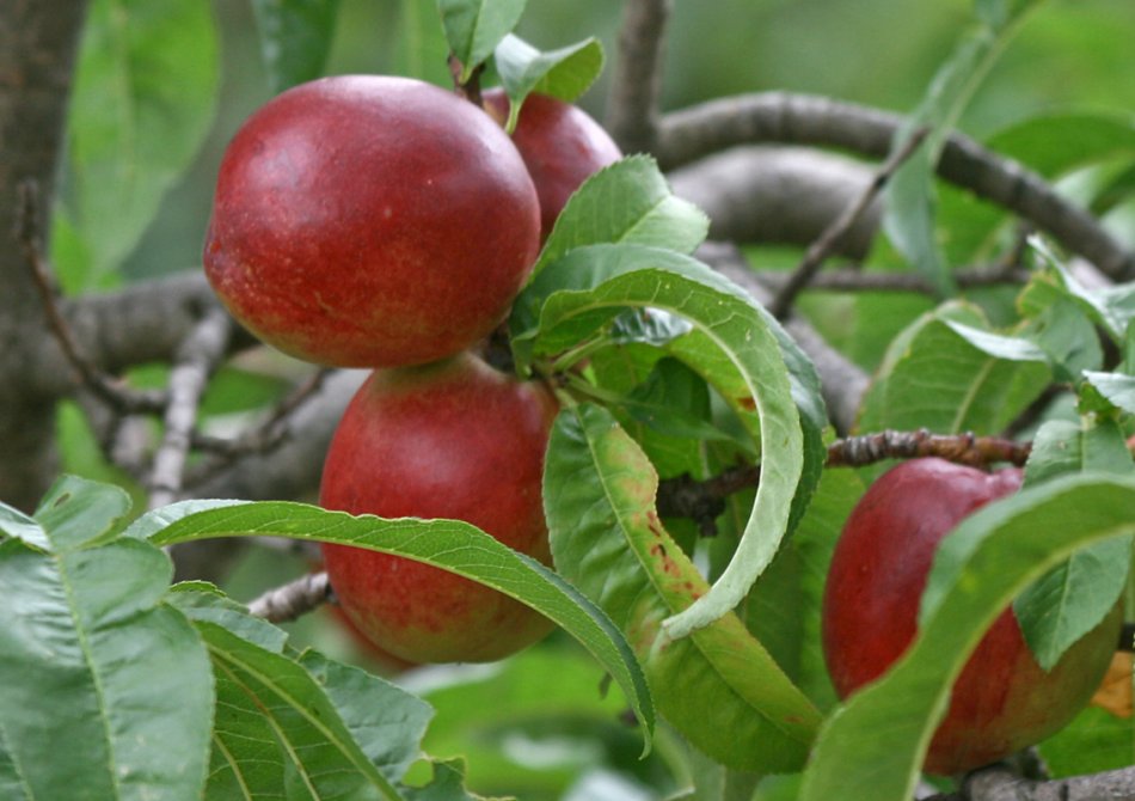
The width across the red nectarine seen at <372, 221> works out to 6.4 cm.
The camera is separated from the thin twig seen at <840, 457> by 46.8 cm.
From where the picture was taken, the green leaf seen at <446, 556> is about 40.1 cm away.
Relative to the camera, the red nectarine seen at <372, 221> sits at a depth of 43.1 cm.
